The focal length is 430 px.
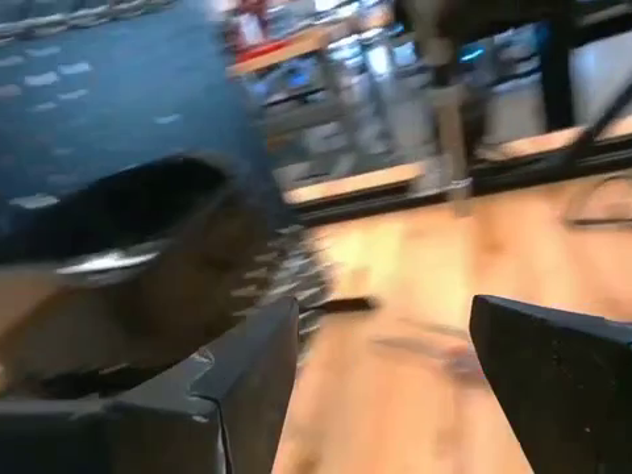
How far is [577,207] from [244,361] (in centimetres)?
57.4

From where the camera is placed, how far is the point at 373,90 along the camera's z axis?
8.921ft

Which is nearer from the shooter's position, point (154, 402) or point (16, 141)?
point (154, 402)

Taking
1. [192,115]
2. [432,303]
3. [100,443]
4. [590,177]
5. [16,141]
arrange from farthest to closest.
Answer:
[590,177] → [432,303] → [192,115] → [16,141] → [100,443]

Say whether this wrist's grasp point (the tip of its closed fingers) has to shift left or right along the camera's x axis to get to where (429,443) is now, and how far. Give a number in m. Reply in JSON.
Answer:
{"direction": "right", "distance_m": 0.074}

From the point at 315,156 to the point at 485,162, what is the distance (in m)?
2.14

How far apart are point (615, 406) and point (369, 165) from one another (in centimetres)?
240.1

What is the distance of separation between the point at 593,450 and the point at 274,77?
275.4 cm

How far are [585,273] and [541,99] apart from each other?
0.78 metres

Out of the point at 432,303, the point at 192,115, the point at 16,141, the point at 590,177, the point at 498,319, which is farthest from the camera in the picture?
the point at 590,177

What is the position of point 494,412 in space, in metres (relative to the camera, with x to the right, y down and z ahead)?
(0.149, 0.147, 0.342)

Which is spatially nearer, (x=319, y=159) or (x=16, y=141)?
(x=16, y=141)

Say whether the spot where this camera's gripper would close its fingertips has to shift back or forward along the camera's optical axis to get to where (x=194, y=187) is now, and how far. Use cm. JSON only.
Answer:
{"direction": "forward", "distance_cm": 12.5}

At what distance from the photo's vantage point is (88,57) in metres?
0.29

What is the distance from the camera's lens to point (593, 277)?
41.9 centimetres

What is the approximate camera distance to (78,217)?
9.85 inches

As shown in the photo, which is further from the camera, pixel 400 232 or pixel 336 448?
pixel 400 232

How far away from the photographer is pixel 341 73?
2.12 metres

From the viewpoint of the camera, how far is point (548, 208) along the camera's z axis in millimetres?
547

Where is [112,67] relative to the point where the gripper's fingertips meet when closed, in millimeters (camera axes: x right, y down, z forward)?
(-157, -134, 192)

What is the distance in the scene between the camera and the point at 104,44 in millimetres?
298

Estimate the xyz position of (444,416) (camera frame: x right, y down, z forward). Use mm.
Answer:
(111, 155, 357)

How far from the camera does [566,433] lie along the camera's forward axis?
6.7 cm

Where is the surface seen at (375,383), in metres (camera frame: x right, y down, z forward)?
(0.060, 0.145, 0.417)

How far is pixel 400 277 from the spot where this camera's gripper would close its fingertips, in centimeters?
44.9

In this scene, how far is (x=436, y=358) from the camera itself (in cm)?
41.3

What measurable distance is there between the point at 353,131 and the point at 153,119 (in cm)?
200.7
